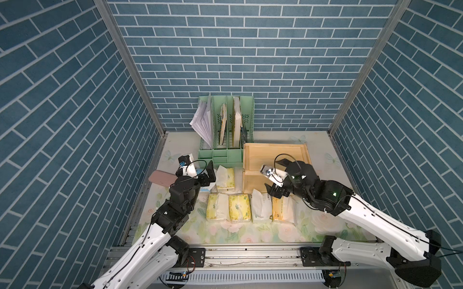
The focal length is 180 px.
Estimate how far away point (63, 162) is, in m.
0.563
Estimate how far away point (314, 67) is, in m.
0.928
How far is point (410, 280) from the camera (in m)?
0.438
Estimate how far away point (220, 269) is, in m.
0.729
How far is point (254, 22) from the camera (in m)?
0.770
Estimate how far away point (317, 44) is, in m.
0.839
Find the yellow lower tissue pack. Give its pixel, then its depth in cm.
(240, 208), 85.4 cm
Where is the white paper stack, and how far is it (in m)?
(202, 121), 0.923 m
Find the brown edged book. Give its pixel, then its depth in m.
(223, 107), 1.074 m
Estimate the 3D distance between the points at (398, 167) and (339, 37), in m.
0.631
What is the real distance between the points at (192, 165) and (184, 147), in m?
0.552
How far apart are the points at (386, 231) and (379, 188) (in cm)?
53.9
